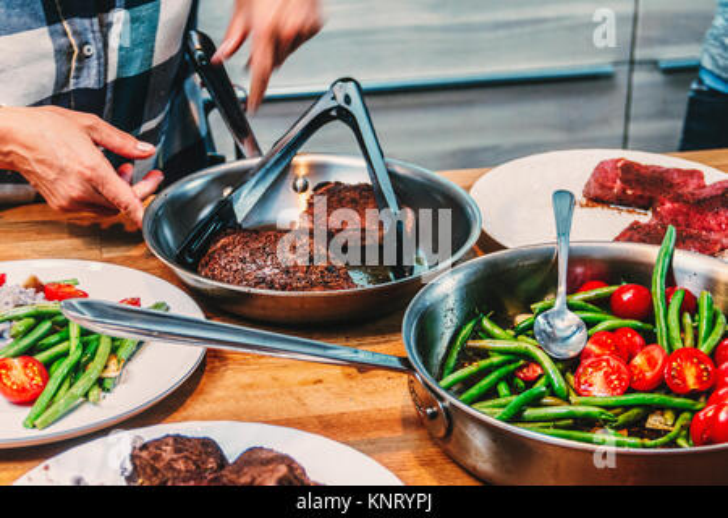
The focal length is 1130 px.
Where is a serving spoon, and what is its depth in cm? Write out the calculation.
Position in the image: (560, 316)
Edges: (560, 358), (563, 191)
Span in pixels = sqrt((563 - 560)^2 + (358 - 191)^2) = 167 px
Real span ≈ 12.2 cm
Depth = focal length * real span / span in pixels = 1130 * 12.2 / 167 = 82.6 cm
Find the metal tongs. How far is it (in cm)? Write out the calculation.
Position in the image: (280, 159)
Edges: (183, 243), (377, 146)
Span in pixels = sqrt((377 - 183)^2 + (243 - 146)^2) = 217 px
Real span ≈ 18.9 cm
Depth = focal length * real span / span in pixels = 1130 * 18.9 / 217 = 98.4 cm
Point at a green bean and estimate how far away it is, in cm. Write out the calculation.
Position in the image: (641, 400)
Edges: (571, 399), (704, 403)
Span in pixels = sqrt((704 - 571)^2 + (403 - 399)^2) = 133 px
Real span ≈ 9.1 cm
Depth = focal length * real span / span in pixels = 1130 * 9.1 / 133 = 77.3 cm
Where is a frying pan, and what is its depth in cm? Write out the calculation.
Position in the image: (285, 211)
Edges: (162, 191), (463, 253)
Span in pixels = sqrt((463 - 162)^2 + (253 - 191)^2) = 307 px
Real span ≈ 28.8 cm
Depth = focal length * real span / span in pixels = 1130 * 28.8 / 307 = 106.0 cm
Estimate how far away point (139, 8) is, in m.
1.186
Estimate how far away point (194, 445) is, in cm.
73.6
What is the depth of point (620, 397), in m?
0.777
